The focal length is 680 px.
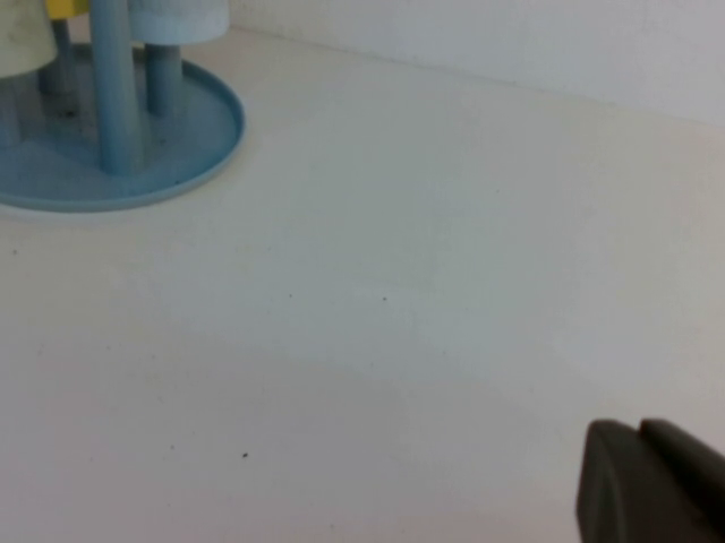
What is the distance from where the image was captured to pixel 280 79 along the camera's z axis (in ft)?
1.70

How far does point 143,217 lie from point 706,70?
1.483ft

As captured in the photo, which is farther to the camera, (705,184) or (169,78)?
(705,184)

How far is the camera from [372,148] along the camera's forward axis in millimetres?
461

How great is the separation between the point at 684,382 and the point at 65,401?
28.3 centimetres

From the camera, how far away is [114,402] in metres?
0.28

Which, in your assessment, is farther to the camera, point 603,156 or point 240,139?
point 603,156

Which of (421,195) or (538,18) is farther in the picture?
(538,18)

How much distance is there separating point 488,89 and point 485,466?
36.9 cm

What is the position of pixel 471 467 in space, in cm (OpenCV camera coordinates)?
(4.7, 7.3, 28.0)

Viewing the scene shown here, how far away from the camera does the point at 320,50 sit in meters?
0.57

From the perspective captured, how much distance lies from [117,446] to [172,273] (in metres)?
0.10

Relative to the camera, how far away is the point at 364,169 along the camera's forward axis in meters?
0.44

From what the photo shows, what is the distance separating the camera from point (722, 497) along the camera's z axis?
0.09 metres

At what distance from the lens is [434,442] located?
286 millimetres

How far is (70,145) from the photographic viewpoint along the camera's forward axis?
408 millimetres

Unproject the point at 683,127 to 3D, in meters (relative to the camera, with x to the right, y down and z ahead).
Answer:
(0.266, -0.133, 0.559)

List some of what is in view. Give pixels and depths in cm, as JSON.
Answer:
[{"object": "stand", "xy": [193, 143], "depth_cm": 42.8}, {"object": "white table", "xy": [431, 260], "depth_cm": 37.8}]
